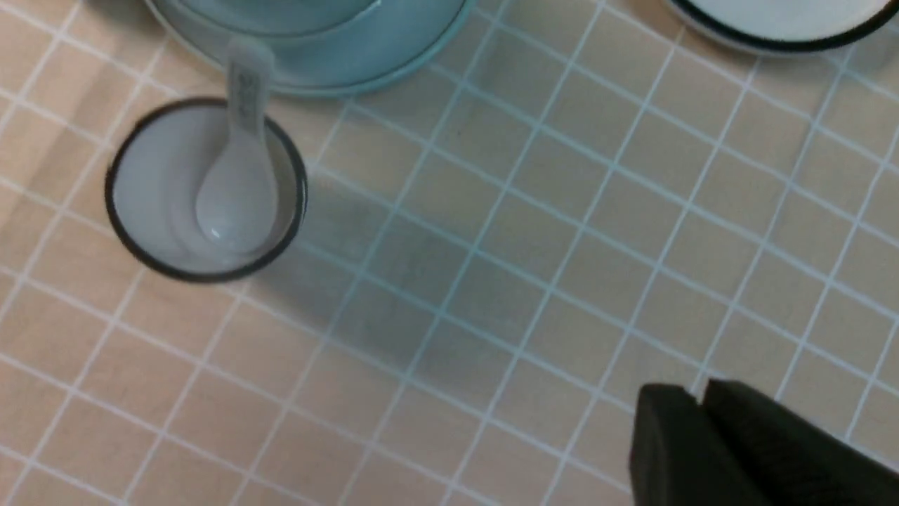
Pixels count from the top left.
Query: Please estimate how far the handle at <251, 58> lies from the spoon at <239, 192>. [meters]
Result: 0.089 m
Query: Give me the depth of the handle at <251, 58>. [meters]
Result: 0.219 m
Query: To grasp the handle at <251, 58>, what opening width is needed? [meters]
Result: 0.015 m
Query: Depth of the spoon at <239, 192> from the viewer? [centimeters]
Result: 29.4 cm
